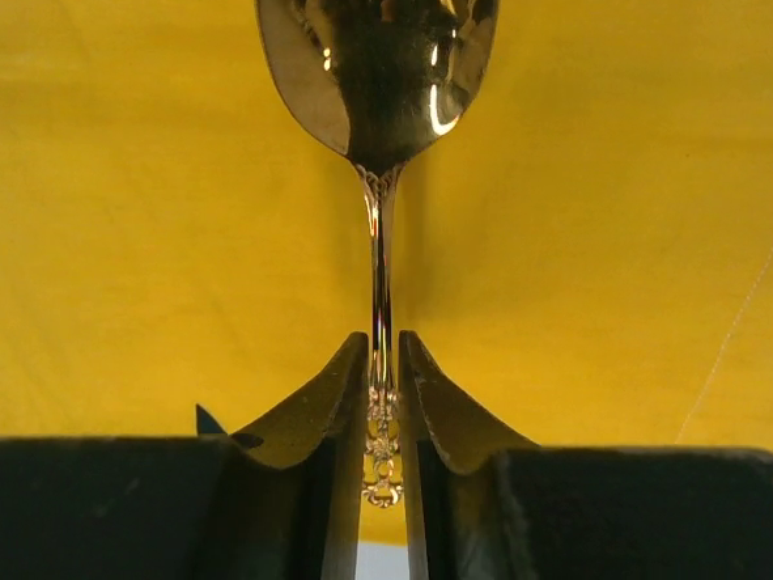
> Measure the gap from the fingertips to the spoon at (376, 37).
8.3 centimetres.
